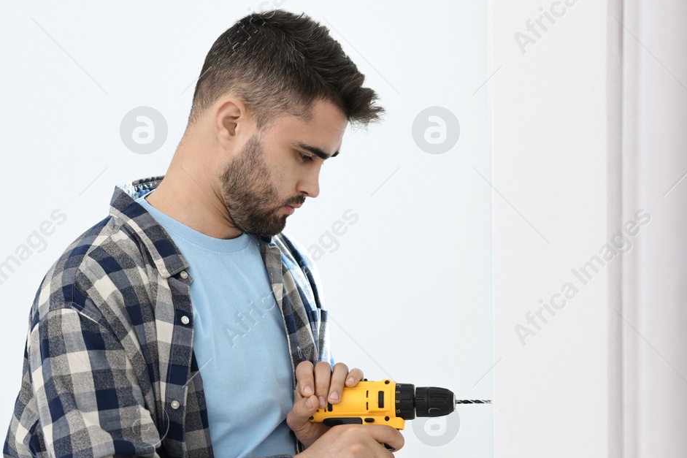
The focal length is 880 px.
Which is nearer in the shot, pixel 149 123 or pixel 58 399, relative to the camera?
pixel 58 399

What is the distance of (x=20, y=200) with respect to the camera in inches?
147

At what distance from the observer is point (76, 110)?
376 centimetres

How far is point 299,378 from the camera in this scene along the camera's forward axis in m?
1.08

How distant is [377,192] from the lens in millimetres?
3754

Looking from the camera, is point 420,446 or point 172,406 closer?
point 172,406

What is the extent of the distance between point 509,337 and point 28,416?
568mm

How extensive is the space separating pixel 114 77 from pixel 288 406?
9.69 ft

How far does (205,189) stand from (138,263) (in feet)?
0.51

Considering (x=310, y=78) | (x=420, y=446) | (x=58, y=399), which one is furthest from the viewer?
(x=420, y=446)

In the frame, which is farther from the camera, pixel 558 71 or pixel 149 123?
pixel 149 123

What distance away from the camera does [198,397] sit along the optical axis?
999 millimetres

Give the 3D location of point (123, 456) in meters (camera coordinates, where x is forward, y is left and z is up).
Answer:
(0.89, 0.23, -0.24)

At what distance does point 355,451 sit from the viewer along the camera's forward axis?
998 mm

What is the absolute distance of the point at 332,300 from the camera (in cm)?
377

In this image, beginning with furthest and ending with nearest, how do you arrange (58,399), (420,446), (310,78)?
1. (420,446)
2. (310,78)
3. (58,399)

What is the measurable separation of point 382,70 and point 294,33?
105 inches

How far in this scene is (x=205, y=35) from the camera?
149 inches

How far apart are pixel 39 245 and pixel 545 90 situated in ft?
10.2

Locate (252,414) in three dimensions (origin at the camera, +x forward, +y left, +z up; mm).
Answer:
(1046, 110, -224)

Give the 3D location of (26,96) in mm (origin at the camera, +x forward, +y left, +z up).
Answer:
(3754, 1366, 570)

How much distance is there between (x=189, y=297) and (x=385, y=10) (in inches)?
116

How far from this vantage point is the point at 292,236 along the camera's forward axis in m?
3.74
